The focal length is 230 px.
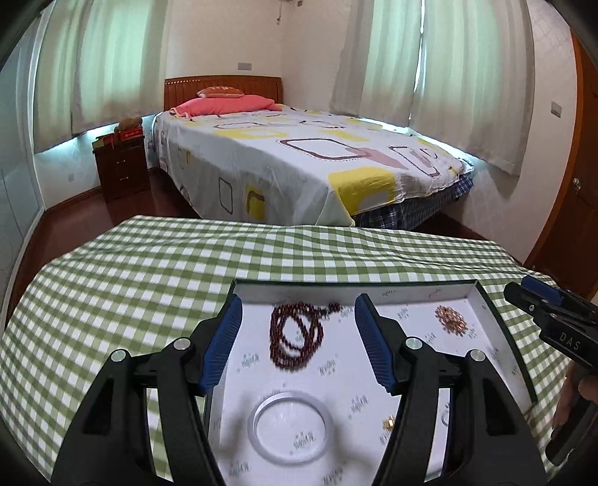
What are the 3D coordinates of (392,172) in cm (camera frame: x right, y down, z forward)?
(23.0, -16.8, 51.4)

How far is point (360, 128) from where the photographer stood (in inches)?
49.15

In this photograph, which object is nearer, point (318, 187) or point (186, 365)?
point (186, 365)

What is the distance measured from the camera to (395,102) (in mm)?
1378

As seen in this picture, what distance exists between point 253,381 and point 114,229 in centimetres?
42.8

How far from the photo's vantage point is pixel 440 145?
51.47 inches

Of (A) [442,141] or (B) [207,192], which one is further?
(A) [442,141]

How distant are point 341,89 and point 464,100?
1082mm

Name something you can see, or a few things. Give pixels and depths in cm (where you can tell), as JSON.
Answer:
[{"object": "shallow white-lined tray", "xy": [351, 283], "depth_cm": 24.7}, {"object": "clear bangle", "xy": [258, 415]}, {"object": "bed", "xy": [299, 157], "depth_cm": 50.0}, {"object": "dark nightstand", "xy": [120, 168], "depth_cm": 135.9}]

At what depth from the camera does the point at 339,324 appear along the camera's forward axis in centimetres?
23.5

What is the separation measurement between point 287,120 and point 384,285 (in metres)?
1.15

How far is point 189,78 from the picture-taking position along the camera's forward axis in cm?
160.1

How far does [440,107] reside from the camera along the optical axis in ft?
3.79

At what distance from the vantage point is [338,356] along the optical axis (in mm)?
204

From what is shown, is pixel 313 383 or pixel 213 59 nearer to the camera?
pixel 313 383

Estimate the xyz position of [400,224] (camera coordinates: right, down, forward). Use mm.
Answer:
(288, -47, 608)

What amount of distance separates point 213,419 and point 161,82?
229.2cm

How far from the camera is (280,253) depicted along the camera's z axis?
0.33 meters
